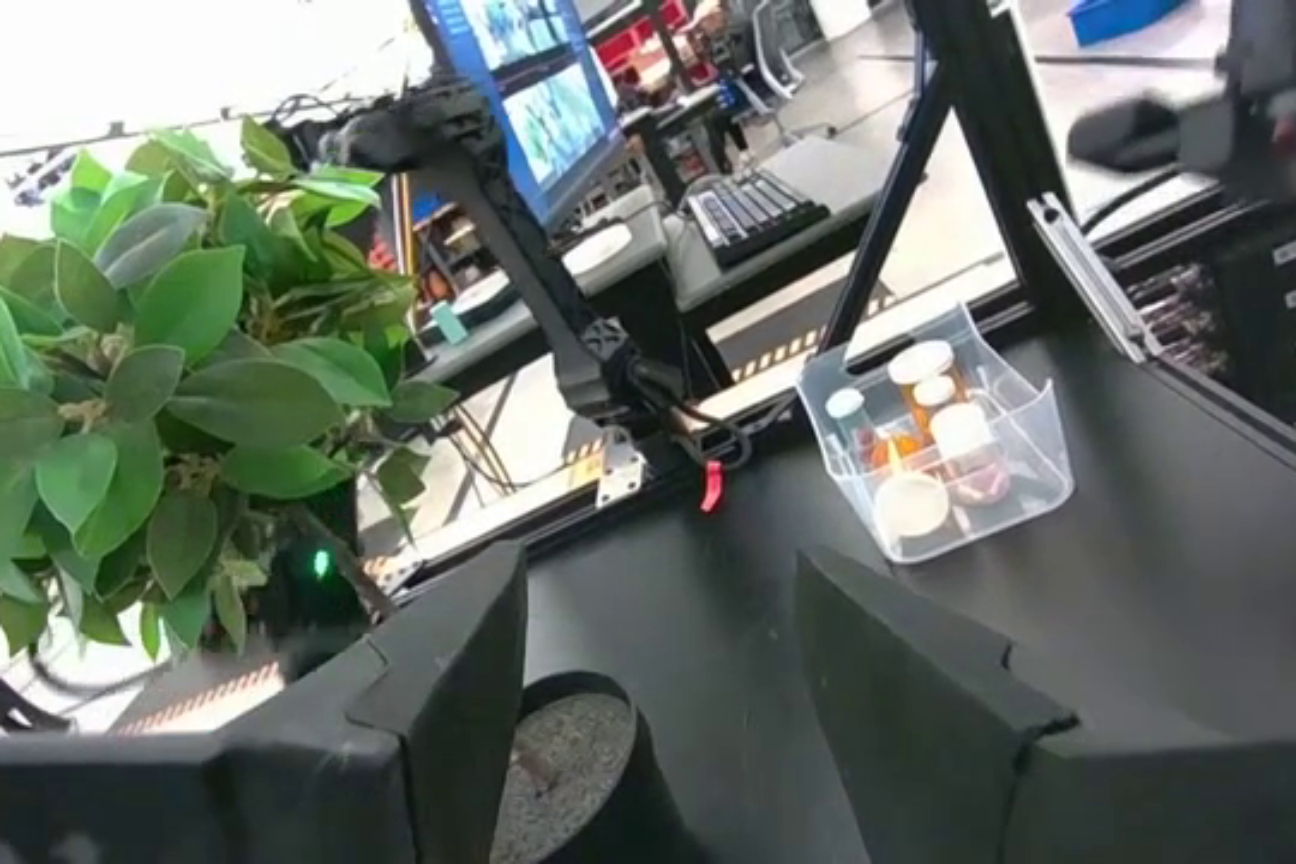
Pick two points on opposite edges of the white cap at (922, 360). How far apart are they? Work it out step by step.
Real size ~ 4.7 cm
Opposite edges: (888, 374), (951, 350)
Size in pixels = sqrt((951 - 888)**2 + (374 - 350)**2) = 67 px
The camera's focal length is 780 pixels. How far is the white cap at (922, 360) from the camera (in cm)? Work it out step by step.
Distance from the camera = focal length * real size / size in pixels = 780 * 4.7 / 67 = 54.7 cm
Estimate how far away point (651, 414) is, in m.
0.73
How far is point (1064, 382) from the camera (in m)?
0.59
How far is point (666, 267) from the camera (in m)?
1.13
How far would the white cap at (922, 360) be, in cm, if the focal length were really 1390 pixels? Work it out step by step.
Distance from the camera = focal length * real size / size in pixels = 1390 * 4.7 / 67 = 97.5 cm
